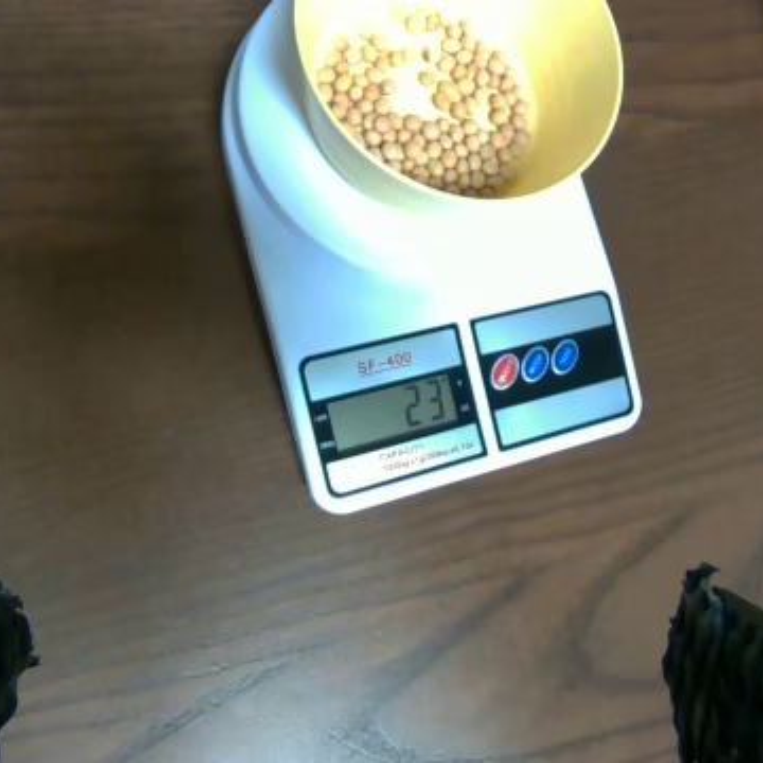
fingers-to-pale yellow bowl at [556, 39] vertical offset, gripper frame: Up by 7.5 centimetres.
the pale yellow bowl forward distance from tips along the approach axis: 22.7 centimetres.
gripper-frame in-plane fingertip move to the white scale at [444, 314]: Right by 3.7 centimetres, down by 2.6 centimetres.
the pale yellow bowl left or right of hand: Right.
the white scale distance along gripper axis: 19.1 centimetres.
